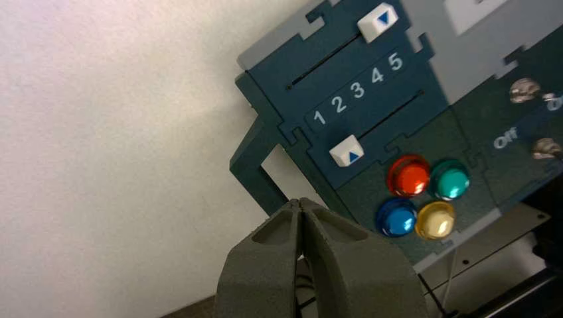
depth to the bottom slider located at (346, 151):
182 millimeters
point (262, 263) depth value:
77 millimeters
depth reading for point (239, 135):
271 millimeters
